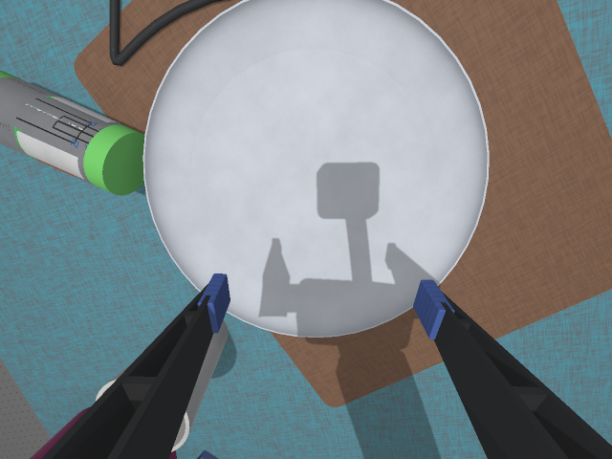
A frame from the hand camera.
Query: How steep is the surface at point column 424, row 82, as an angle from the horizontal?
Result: 26°
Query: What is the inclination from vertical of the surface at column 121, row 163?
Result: 0°
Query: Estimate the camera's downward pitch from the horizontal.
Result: 75°
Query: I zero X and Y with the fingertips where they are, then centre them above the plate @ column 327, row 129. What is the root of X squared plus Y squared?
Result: 0.042 m
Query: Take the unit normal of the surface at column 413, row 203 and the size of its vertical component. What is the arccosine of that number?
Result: 0°
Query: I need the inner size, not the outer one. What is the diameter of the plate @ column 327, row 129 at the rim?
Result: 0.275 m
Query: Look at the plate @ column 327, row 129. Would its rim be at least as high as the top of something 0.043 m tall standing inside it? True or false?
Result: False
